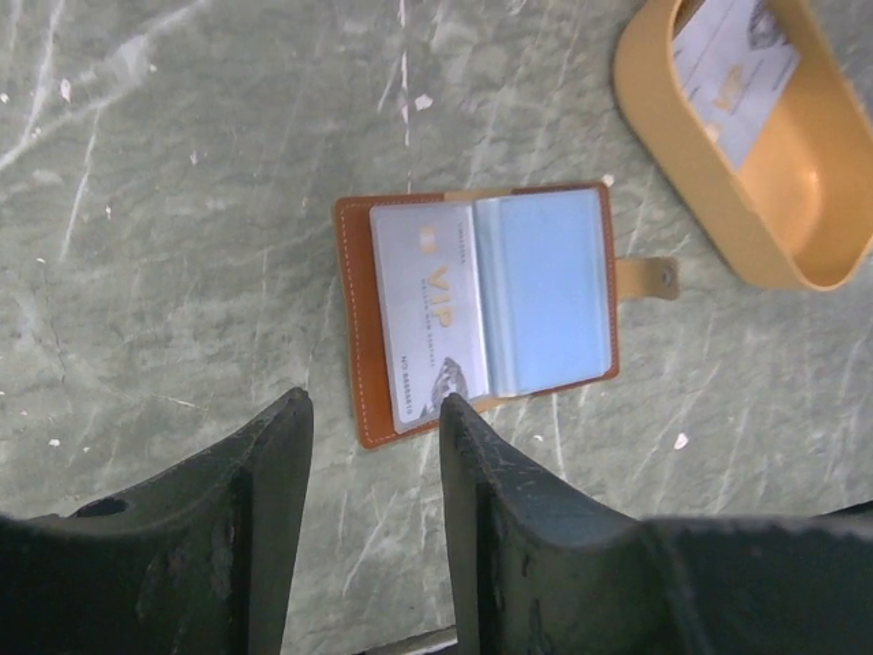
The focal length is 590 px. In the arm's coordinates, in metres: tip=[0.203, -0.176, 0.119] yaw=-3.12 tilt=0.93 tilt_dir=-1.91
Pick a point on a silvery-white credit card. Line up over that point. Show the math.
Silvery-white credit card: at (423, 232)
Going straight down, the gripper lands at: (274, 363)
Offset right in the picture ≈ 0.058 m
Offset up in the picture ≈ 0.056 m
Picture right, in the arm's axes = (cos(yaw), sin(yaw)) = (cos(-3.12), sin(-3.12)) = (-1.000, -0.022)
Picture up, in the arm's axes = (-sin(yaw), cos(yaw)) = (0.022, -1.000)
Move = offset right · picture right + offset up · picture up = 0.058 · (-1.000, -0.022) + 0.056 · (0.022, -1.000) = (-0.057, -0.057) m
New position = tip + move = (0.203, -0.176) + (-0.057, -0.057) = (0.146, -0.233) m
Distance to move = √((-0.057)² + (-0.057)²) = 0.081 m
Lined up before moving (within 0.02 m)? 0.081 ≥ 0.02, so no
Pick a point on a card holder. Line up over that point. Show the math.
Card holder: at (636, 279)
Going straight down, the gripper lands at: (274, 363)
Offset right in the picture ≈ 0.188 m
Offset up in the picture ≈ 0.040 m
Picture right, in the arm's axes = (cos(yaw), sin(yaw)) = (cos(-3.12), sin(-3.12)) = (-1.000, -0.022)
Picture up, in the arm's axes = (-sin(yaw), cos(yaw)) = (0.022, -1.000)
Move = offset right · picture right + offset up · picture up = 0.188 · (-1.000, -0.022) + 0.040 · (0.022, -1.000) = (-0.187, -0.044) m
New position = tip + move = (0.203, -0.176) + (-0.187, -0.044) = (0.016, -0.220) m
Distance to move = √((-0.187)² + (-0.044)²) = 0.192 m
Lined up before moving (within 0.02 m)? 0.192 ≥ 0.02, so no
